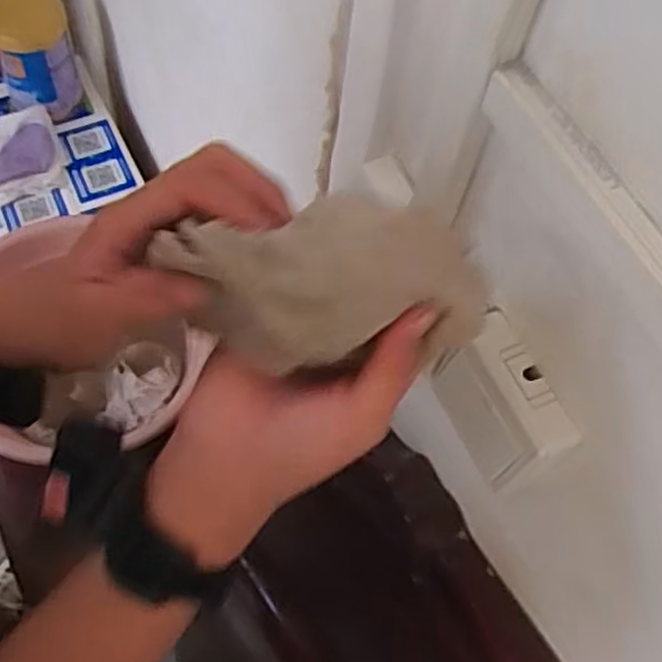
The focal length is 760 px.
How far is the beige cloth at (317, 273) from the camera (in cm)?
32.6
